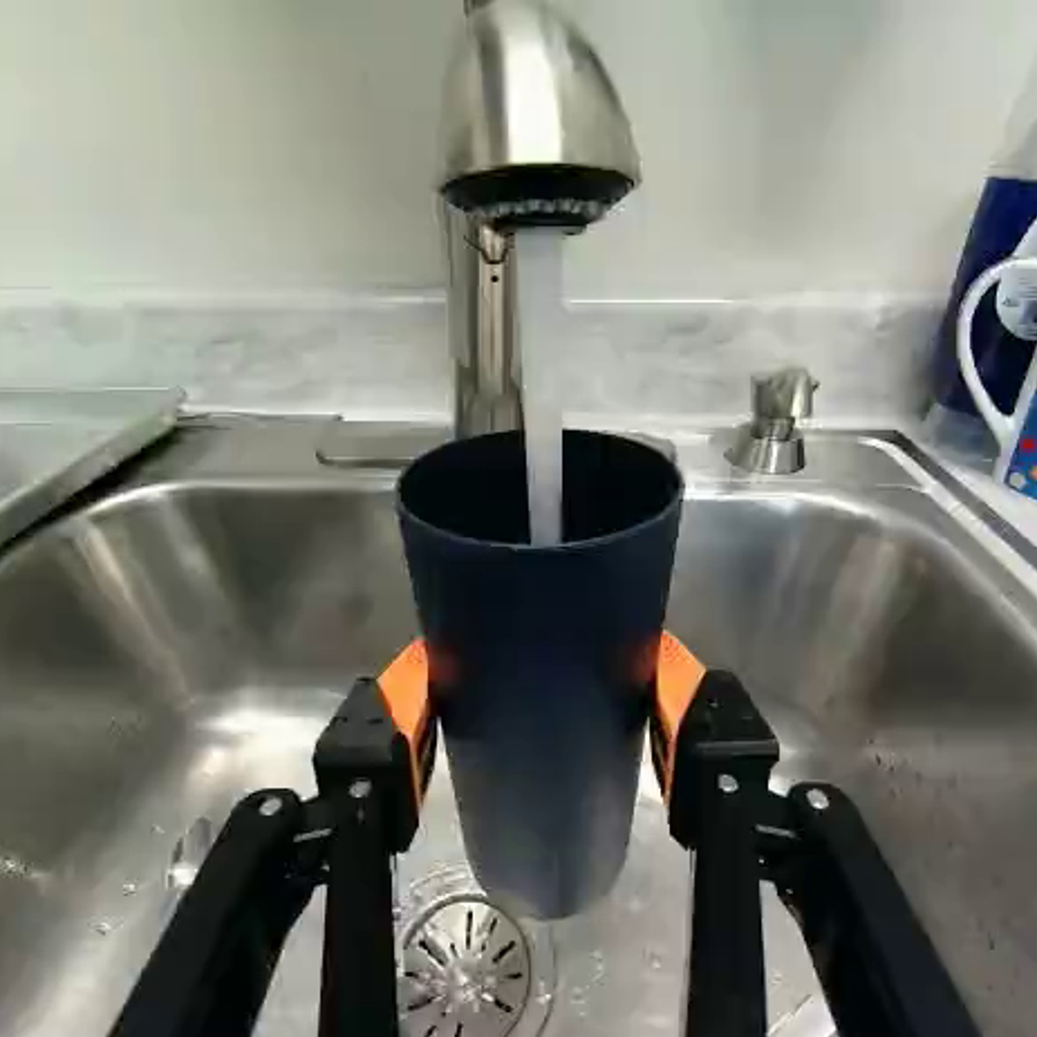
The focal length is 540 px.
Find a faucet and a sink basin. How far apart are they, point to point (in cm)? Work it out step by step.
Faucet: pixel (769, 446), depth: about 35.7 cm
Sink basin: pixel (27, 762), depth: about 30.5 cm
Offset across the image: about 49.0 cm
Depth offset = 35.7 - 30.5 = 5.2 cm
Distance = sqrt(offset across the image^2 + depth offset^2) = sqrt(49.0^2 + 5.2^2) = 49.3 cm
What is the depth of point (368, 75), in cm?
35.2
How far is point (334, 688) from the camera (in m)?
0.439
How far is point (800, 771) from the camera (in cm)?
38.4
